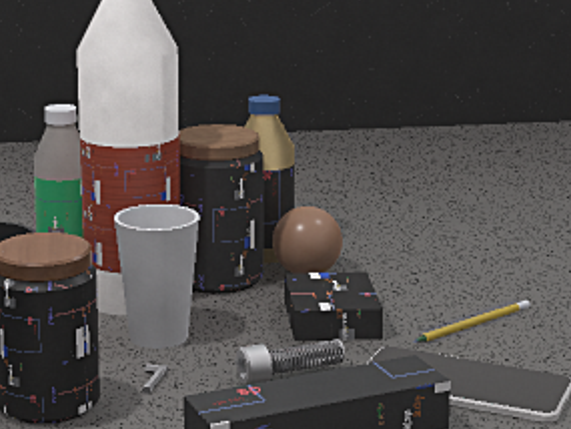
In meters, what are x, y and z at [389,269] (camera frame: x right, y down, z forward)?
(0.101, 0.053, 1.375)

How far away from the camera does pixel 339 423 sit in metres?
1.005

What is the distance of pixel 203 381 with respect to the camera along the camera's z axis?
112.2 centimetres

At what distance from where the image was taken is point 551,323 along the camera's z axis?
124.8 cm

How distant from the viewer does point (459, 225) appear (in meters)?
1.509

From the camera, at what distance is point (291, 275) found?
1274 mm

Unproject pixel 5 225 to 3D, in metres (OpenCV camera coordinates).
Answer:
(-0.227, 0.009, 1.136)

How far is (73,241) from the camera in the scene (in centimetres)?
105.3

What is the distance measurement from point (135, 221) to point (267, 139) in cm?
20.8

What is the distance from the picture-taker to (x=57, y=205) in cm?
132.7

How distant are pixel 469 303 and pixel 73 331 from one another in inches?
16.37

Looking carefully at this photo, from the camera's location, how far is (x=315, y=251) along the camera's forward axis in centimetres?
131.8

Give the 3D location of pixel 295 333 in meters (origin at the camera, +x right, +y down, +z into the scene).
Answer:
(0.008, 0.101, 1.200)

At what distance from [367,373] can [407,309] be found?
0.782 ft

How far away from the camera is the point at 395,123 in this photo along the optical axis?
1908mm
